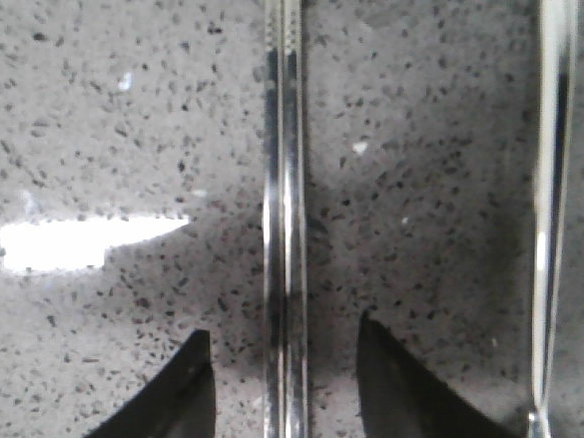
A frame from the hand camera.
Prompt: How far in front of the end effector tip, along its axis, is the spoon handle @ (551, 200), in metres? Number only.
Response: 0.021

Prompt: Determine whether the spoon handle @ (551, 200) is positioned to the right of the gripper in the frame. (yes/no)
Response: yes

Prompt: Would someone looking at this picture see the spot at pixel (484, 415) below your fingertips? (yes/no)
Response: yes

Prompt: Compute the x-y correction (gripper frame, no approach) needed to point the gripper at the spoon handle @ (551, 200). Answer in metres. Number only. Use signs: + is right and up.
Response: (0.065, 0.034)

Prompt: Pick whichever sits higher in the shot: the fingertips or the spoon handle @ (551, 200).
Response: the spoon handle @ (551, 200)

